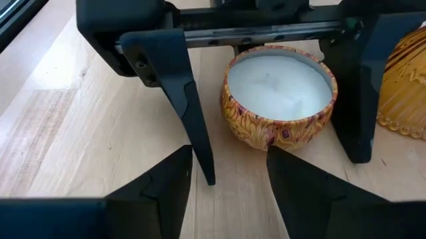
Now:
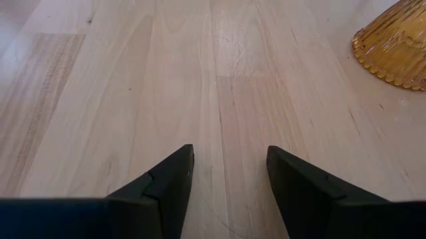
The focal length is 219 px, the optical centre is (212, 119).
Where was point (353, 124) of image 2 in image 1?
hidden
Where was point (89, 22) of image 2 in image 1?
[83, 75]
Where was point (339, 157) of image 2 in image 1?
hidden
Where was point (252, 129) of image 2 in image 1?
[234, 193]
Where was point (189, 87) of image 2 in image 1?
[170, 144]
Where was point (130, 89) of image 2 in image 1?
[110, 147]
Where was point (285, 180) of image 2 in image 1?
on the gripper
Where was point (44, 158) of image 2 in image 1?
hidden
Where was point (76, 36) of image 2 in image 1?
[68, 90]
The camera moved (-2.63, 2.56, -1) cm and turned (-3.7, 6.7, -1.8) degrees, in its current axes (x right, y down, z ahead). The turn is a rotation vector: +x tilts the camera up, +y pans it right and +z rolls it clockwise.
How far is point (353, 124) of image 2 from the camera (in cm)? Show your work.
Same point in image 1: hidden, so can't triangulate
Estimated depth: about 13.1 cm
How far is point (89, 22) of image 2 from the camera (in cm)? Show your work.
Same point in image 1: (83, 75)
Lens distortion: small
Corrected for the turn = (83, 75) rotated by (3.7, -6.7, 1.8) degrees = (45, 51)
Parallax in x = 45 - 89 = -44 px
Pixels from centre = 45 - 212 = -167 px
Depth = (focal length * move right - pixels from centre * move ahead) / parallax = (219 * (-2.63) - (-167) * (-1)) / (-44) = (-575.97 - 167) / (-44) = -742.97 / (-44) = 16.9 cm
